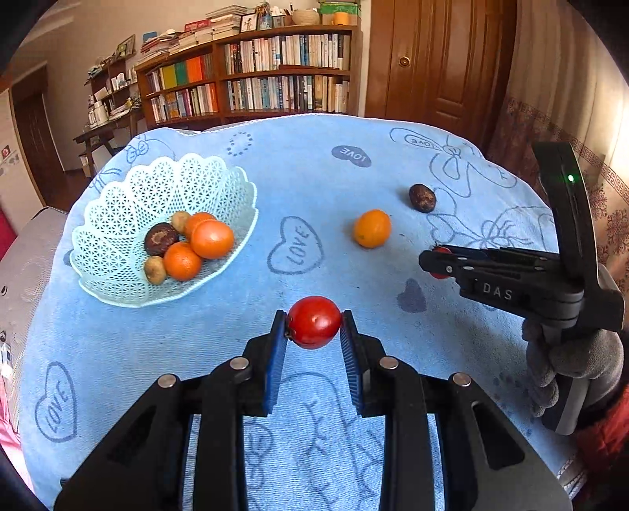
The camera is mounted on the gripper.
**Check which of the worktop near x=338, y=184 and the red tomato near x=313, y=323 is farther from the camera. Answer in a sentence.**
Of the worktop near x=338, y=184 and the red tomato near x=313, y=323, the one farther from the camera is the worktop.

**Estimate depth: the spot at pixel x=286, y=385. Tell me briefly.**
The depth of the spot at pixel x=286, y=385 is 16.1 centimetres.

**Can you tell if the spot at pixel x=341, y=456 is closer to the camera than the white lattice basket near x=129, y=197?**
Yep.

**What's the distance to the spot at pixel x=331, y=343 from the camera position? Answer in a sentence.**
The camera sees the spot at pixel x=331, y=343 at a depth of 18.6 centimetres.

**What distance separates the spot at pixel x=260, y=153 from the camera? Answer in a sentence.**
Seen from the camera, the spot at pixel x=260, y=153 lies at a depth of 38.8 centimetres.

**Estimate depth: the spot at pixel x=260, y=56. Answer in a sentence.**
The range from the camera to the spot at pixel x=260, y=56 is 100.7 centimetres.

